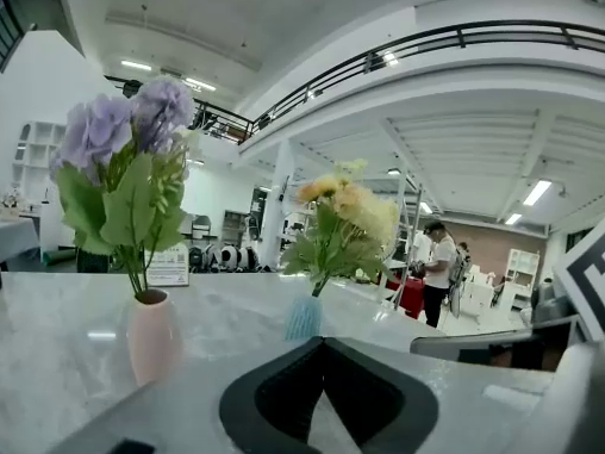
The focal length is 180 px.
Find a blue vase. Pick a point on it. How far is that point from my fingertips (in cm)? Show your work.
Where the fingertips would meet: pixel (335, 331), depth: about 11.0 cm
Blue vase: pixel (305, 313), depth: about 21.7 cm
Forward = object depth - fingertip depth = 21.7 - 11.0 = 10.7 cm
Right of the fingertips: about -3.0 cm
Down from the fingertips: about 2.9 cm
Distance = sqrt(forward^2 + right^2 + down^2) = sqrt(10.7^2 + (-3.0)^2 + 2.9^2) = 11.5 cm
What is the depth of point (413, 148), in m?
2.69
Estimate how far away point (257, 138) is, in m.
3.45
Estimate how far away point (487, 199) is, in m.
3.60
